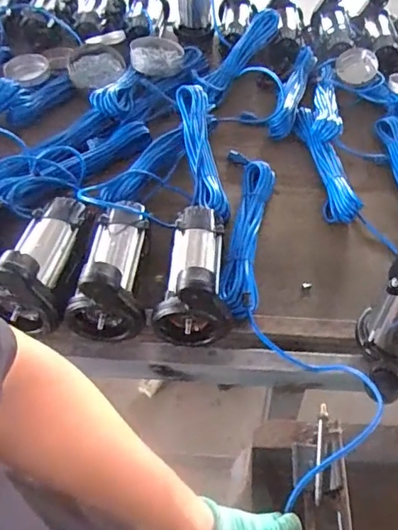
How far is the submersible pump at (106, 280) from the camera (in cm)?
79.5
